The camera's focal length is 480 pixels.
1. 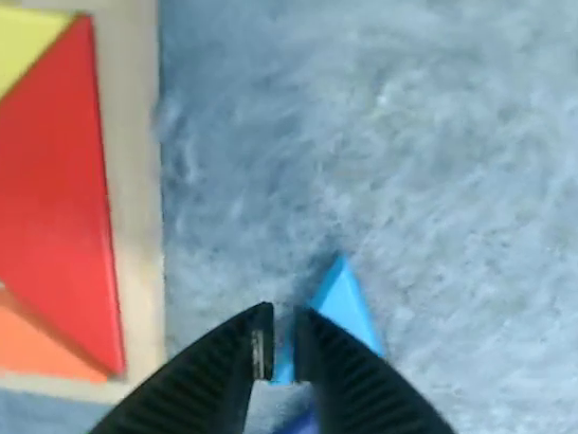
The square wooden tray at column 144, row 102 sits 0.101 metres from the camera.
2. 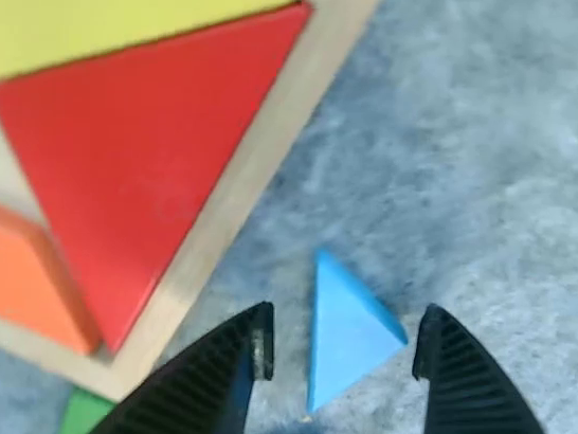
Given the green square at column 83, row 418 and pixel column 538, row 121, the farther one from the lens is the green square at column 83, row 418.
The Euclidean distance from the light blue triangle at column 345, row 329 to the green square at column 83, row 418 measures 0.075 metres.
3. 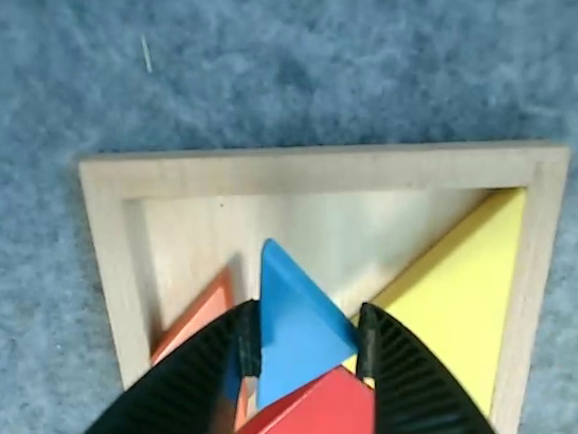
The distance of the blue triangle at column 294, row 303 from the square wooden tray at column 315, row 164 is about 0.034 metres.
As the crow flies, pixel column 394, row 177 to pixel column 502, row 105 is 0.033 metres.
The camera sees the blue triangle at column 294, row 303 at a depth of 0.113 metres.
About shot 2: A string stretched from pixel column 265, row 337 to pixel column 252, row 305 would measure 0.016 metres.
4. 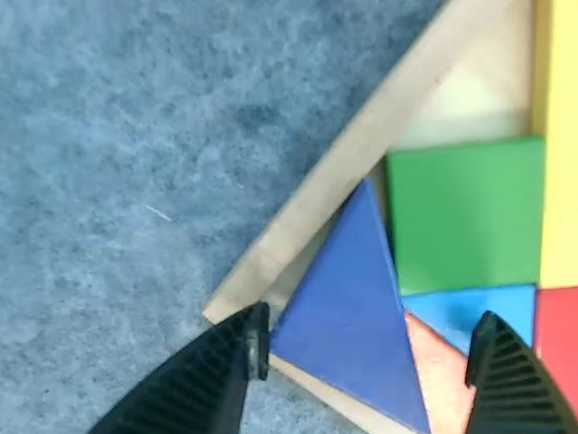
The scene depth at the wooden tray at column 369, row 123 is 0.109 metres.
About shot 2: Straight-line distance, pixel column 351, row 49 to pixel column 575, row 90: 0.050 metres.
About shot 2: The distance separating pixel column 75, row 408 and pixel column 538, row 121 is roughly 0.136 metres.
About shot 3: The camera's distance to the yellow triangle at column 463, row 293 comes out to 0.129 metres.
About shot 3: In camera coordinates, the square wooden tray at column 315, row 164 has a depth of 0.117 metres.
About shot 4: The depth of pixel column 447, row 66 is 0.104 metres.
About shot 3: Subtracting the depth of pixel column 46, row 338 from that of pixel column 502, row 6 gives -0.032 metres.
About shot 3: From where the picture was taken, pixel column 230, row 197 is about 0.127 metres away.
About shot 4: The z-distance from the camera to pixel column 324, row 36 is 0.111 metres.
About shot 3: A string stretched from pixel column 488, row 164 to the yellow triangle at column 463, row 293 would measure 0.036 metres.
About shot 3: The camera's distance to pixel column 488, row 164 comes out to 0.117 metres.
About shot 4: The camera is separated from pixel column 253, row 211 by 0.124 metres.
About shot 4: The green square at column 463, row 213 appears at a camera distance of 0.112 metres.
